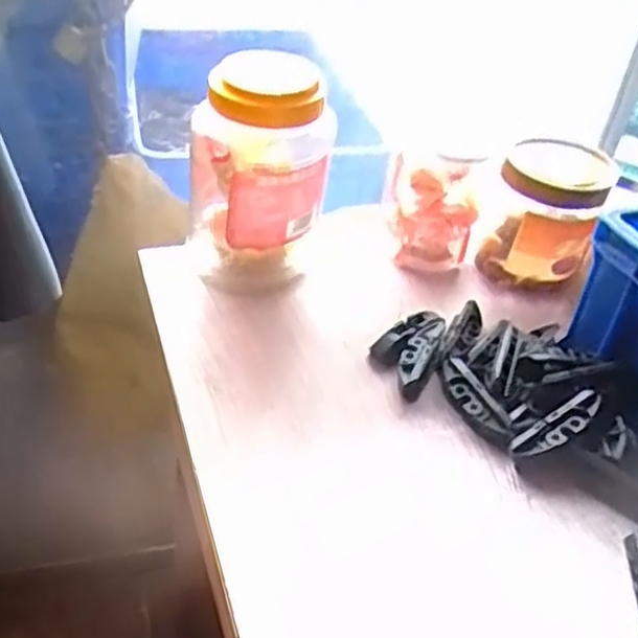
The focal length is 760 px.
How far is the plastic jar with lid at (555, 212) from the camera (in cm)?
62.9
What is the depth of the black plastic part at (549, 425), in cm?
48.5
